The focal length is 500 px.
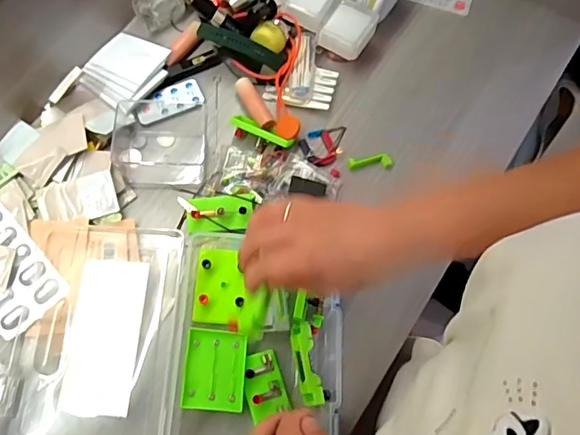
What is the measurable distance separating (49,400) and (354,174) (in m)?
0.403

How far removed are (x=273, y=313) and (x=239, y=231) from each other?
99mm

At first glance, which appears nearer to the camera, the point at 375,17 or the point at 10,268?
the point at 10,268

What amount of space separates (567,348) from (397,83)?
18.04 inches

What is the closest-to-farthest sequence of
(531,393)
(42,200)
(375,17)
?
(531,393), (42,200), (375,17)

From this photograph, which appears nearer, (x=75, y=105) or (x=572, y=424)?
(x=572, y=424)

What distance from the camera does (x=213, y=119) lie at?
1.969 feet

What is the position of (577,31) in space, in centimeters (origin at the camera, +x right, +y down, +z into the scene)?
(36.2, -23.8, 67.4)

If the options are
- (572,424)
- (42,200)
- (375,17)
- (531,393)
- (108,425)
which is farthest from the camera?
(375,17)

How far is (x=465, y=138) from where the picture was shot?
0.611 metres

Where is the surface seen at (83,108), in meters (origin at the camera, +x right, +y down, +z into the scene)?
(-0.248, -0.131, 0.570)

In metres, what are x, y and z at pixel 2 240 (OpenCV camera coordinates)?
(-0.313, 0.025, 0.511)

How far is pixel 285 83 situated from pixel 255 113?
0.195 feet

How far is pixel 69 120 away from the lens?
553 mm

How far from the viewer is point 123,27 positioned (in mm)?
641

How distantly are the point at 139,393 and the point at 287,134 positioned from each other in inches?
12.80

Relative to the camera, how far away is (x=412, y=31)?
665 millimetres

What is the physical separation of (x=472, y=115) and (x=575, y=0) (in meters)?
0.221

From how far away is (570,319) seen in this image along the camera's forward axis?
0.243m

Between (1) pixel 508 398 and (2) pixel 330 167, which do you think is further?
(2) pixel 330 167

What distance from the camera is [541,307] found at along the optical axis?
0.853 feet

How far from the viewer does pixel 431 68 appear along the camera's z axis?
25.60 inches

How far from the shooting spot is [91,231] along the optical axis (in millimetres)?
521
